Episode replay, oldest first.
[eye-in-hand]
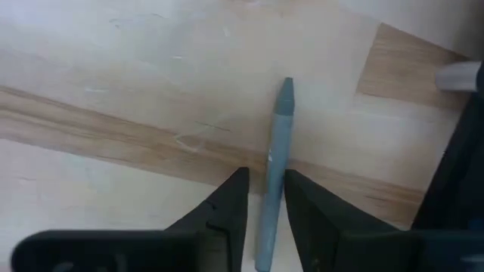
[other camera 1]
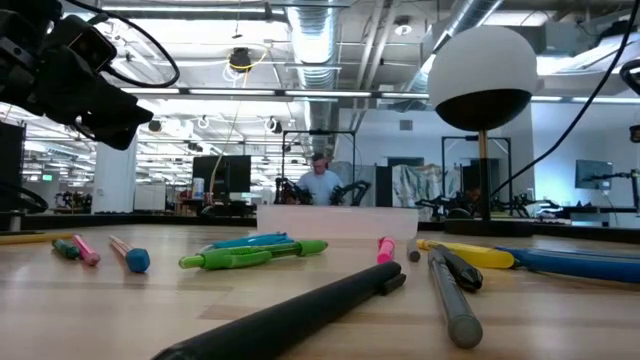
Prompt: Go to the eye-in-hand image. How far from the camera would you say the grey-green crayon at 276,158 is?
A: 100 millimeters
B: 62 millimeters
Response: A: 100 millimeters

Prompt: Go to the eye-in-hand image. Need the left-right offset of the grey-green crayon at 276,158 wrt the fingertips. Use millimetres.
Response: right: 3 millimeters

